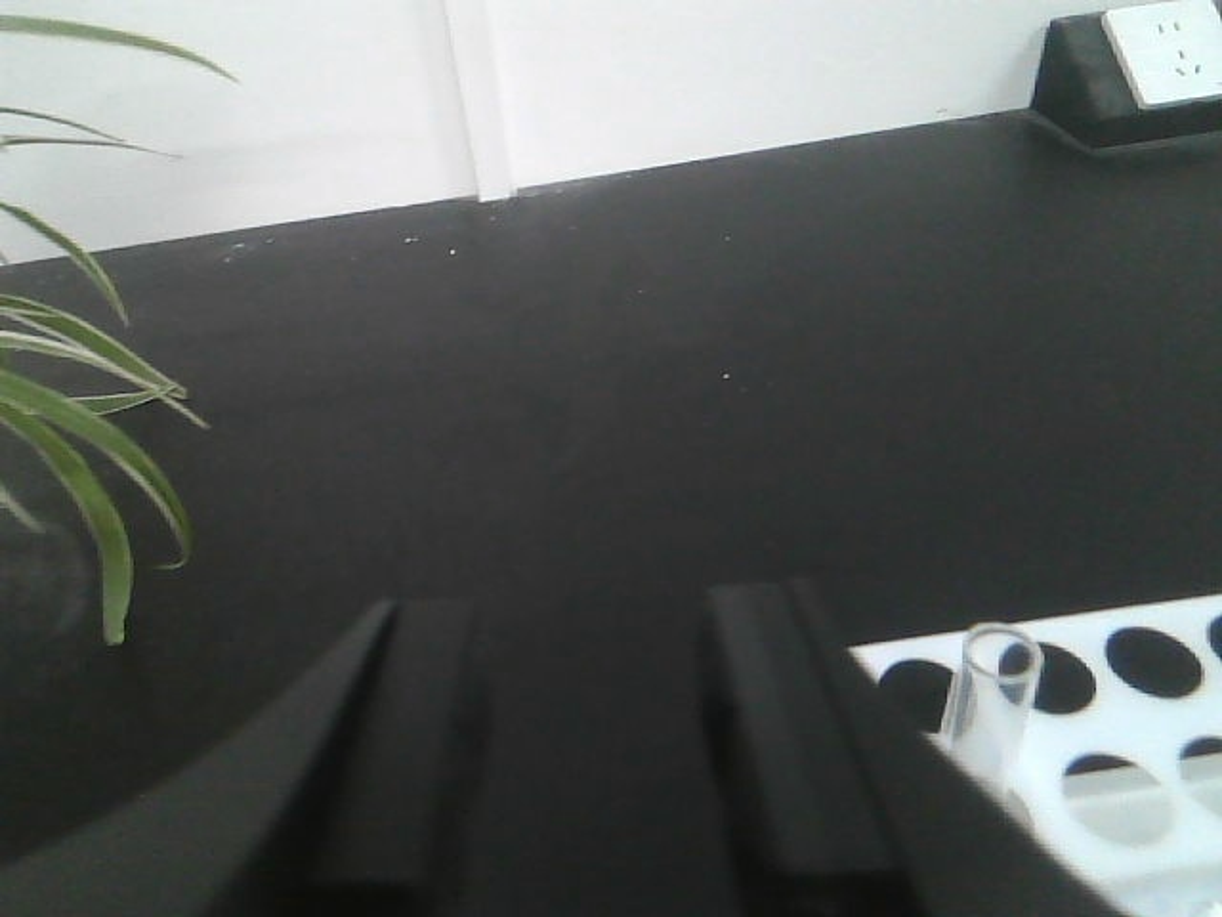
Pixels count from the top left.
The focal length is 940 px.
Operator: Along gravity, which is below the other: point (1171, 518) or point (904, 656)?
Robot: It's point (1171, 518).
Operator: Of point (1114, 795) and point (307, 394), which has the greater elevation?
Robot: Point (1114, 795) is higher.
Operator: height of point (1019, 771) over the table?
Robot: Its height is 3.7 in.
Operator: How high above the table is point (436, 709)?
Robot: It's 9.5 in up.
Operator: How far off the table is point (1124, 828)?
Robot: It's 3.7 in up.
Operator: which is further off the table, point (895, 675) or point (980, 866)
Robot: Point (980, 866) is higher.
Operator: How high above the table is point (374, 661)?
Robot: It's 9.4 in up.
